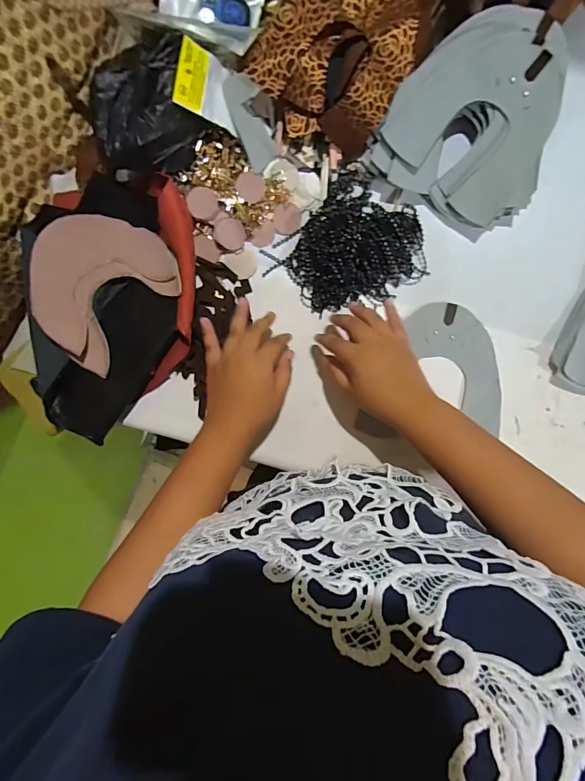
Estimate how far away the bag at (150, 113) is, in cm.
44.7
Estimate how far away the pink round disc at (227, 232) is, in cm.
46.3
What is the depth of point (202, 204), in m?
0.455
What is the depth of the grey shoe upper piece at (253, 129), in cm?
45.0
